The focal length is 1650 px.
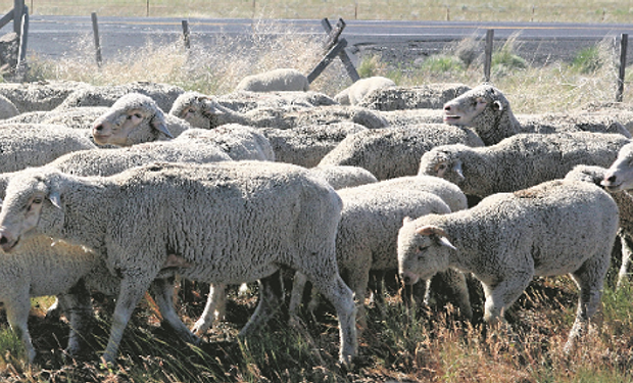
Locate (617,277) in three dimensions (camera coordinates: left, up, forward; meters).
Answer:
(-2.44, -0.70, 13.41)

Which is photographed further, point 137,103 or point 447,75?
point 447,75

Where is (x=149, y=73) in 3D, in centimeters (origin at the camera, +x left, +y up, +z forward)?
(317, 225, 3141)

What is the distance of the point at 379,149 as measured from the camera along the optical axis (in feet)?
52.1

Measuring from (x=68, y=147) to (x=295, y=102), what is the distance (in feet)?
25.7

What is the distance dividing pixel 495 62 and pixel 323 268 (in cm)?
3107

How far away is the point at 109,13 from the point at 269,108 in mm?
59055

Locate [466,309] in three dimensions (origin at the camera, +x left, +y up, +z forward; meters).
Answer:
(-1.14, -0.90, 12.55)

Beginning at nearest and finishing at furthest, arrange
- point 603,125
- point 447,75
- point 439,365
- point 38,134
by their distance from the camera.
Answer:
point 439,365 → point 38,134 → point 603,125 → point 447,75

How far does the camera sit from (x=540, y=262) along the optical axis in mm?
11523

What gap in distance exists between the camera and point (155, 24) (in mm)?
63844

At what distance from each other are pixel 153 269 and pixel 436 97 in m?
12.0

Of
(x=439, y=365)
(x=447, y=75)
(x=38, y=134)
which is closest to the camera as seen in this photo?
(x=439, y=365)

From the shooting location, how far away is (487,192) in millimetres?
15477

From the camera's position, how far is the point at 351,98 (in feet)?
89.0

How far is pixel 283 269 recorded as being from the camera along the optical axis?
1202cm

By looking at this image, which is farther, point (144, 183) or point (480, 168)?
point (480, 168)

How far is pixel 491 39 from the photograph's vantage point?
110ft

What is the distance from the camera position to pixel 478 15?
7831cm

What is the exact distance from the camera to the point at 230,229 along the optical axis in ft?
34.9

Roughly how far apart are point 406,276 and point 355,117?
7.51 metres

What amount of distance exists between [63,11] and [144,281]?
223 ft

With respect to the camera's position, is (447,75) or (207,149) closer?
(207,149)
